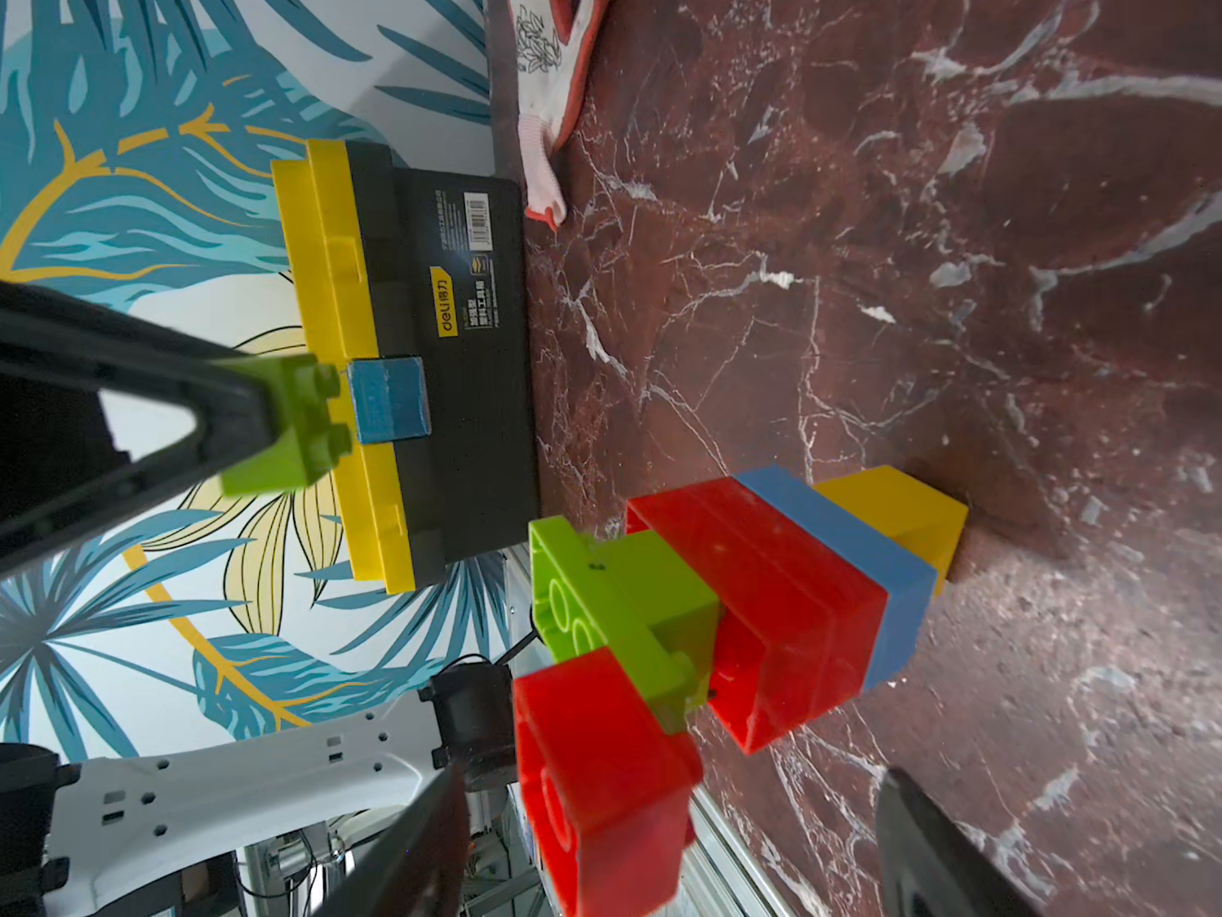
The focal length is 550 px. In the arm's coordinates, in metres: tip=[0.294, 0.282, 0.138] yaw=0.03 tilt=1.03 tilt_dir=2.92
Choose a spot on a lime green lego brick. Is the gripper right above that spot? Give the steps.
Lime green lego brick: at (313, 443)
Spot straight below the gripper: (671, 794)
Offset right in the image ~ -0.100 m
Offset up in the image ~ 0.046 m
Image right, in the arm's axes = (cos(yaw), sin(yaw)) = (cos(0.03), sin(0.03)) = (1.000, 0.030)
Image up, in the arm's axes = (-sin(yaw), cos(yaw)) = (-0.030, 1.000)
Move = offset right * image right + offset up * image up = -0.100 * (1.000, 0.030) + 0.046 * (-0.030, 1.000) = (-0.101, 0.043) m
New position = tip + move = (0.294, 0.282) + (-0.101, 0.043) = (0.193, 0.325) m
Length of the move = sqrt((-0.101)**2 + 0.043**2) = 0.110 m
Lined up (within 0.02 m)? 0.110 >= 0.02, so no
